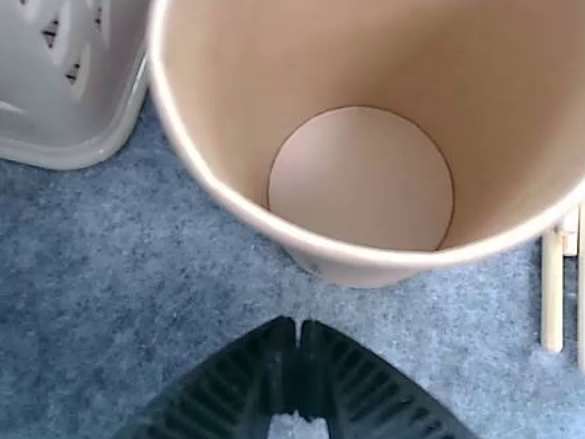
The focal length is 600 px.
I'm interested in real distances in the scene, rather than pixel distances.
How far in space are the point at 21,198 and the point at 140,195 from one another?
0.031 m

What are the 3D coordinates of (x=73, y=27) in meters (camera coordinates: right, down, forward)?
(-0.050, -0.045, 0.145)

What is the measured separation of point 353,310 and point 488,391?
0.042 meters

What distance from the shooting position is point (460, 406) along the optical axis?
0.156m

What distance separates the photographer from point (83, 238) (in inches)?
6.72

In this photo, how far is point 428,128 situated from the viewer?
172mm

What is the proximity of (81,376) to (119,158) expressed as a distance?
0.061m

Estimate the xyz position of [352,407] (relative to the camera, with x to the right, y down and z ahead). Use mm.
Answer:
(10, 32, 101)

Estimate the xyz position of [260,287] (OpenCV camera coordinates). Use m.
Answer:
(-0.009, 0.019, 0.167)

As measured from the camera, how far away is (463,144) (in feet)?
0.519

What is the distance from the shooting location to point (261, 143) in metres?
0.159

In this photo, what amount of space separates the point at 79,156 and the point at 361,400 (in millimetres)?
114

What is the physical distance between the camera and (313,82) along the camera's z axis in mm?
159

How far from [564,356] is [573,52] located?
91mm

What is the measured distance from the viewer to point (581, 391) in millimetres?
156

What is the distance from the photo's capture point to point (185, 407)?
10.0 centimetres

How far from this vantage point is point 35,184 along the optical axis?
173mm
